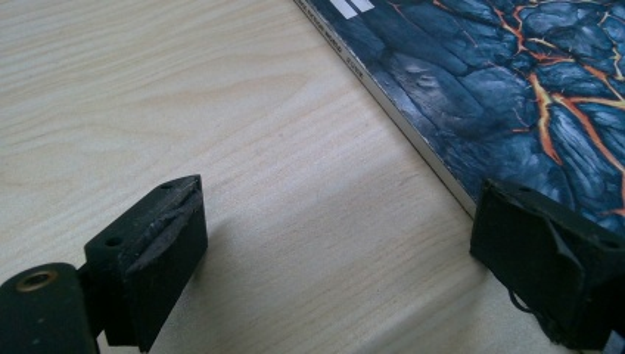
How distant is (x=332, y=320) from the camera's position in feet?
0.301

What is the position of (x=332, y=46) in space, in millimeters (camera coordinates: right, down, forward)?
(9, -59, 143)

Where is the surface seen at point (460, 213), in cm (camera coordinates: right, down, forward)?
(5.0, 1.2, 10.7)

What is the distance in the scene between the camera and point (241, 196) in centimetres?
11.0

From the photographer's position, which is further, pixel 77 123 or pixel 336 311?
pixel 77 123

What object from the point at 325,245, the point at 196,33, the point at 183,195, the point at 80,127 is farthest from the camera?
the point at 196,33

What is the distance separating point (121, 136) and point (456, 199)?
0.124 meters

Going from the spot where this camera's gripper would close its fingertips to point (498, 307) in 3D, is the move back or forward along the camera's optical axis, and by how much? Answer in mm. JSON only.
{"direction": "back", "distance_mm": 20}

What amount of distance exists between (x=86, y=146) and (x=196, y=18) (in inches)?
3.09

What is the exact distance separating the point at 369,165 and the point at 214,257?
0.061 m

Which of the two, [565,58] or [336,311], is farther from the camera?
[565,58]

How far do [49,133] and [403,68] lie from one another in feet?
0.459

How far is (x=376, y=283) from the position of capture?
9.6 centimetres

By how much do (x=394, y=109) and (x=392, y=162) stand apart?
21 millimetres

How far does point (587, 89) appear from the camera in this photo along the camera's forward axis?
12.0cm

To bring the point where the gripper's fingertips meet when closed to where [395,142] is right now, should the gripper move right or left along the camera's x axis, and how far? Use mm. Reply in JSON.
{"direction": "right", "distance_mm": 22}

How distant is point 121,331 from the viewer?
6.1cm

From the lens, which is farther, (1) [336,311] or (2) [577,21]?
(2) [577,21]

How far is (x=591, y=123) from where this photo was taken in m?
0.113

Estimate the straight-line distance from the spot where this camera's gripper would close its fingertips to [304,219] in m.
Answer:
0.016

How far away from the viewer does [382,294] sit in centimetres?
9.5

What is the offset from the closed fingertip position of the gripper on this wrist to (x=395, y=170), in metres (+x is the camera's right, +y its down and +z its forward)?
(0.020, -0.010, 0.001)

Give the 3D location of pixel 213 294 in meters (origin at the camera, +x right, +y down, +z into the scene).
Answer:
(-0.030, 0.035, 0.095)

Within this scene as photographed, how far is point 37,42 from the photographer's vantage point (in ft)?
0.476

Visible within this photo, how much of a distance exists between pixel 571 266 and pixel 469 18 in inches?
4.66

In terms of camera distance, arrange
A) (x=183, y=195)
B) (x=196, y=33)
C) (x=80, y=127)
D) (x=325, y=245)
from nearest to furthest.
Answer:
1. (x=183, y=195)
2. (x=325, y=245)
3. (x=80, y=127)
4. (x=196, y=33)

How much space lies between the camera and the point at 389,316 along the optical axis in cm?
9.2
